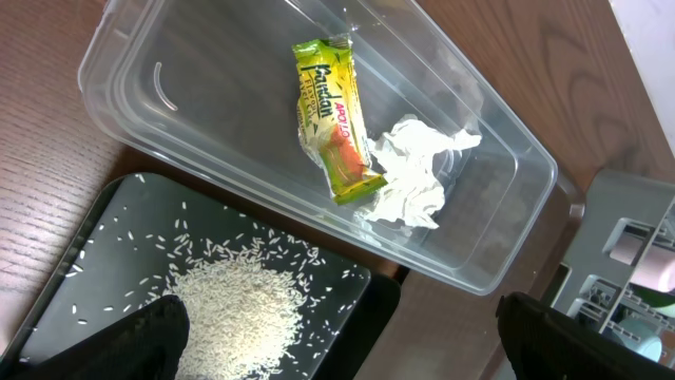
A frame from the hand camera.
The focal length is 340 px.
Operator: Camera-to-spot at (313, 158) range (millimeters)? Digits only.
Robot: 278
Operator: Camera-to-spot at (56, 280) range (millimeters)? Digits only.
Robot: 225
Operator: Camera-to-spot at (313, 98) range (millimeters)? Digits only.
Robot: 260
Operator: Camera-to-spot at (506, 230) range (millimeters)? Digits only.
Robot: 305
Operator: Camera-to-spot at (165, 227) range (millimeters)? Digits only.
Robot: 250
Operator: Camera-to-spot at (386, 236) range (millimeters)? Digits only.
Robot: 343
